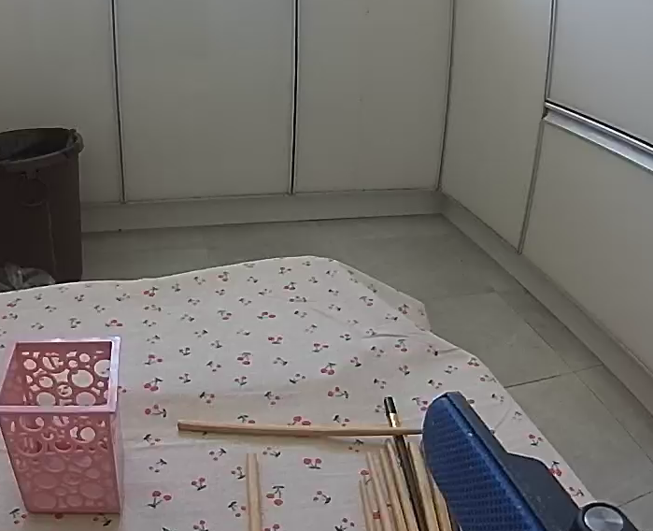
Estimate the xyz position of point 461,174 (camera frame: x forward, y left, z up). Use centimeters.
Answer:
(140.1, -34.3, 22.0)

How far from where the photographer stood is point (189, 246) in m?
1.296

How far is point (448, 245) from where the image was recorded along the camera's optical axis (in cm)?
142.8

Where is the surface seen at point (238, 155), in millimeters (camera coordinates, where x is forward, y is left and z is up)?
(1317, 201, 256)

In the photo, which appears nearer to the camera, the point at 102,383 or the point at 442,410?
the point at 442,410

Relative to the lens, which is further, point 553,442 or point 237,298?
point 553,442

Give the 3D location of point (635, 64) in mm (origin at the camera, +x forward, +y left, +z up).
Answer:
(801, -522, 309)

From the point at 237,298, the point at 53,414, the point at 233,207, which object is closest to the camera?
the point at 53,414

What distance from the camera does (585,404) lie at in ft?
2.964

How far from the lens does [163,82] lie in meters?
1.181

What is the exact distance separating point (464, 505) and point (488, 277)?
1237 millimetres

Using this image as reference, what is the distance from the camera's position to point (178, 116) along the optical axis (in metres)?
1.229

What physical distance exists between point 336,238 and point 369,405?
0.946 m

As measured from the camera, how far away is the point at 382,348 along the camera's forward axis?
54.5 cm

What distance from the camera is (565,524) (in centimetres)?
7.7

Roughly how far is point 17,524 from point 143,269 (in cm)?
90.9

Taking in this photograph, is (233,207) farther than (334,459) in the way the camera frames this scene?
Yes

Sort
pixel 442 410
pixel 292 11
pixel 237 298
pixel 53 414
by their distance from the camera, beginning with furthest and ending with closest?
1. pixel 292 11
2. pixel 237 298
3. pixel 53 414
4. pixel 442 410

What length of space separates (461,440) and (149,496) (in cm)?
32.7

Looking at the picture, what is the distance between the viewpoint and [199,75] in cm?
119.9

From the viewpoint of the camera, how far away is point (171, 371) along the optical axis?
1.584 ft

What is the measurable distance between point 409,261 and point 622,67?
2.181 ft

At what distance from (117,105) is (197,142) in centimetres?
20.4
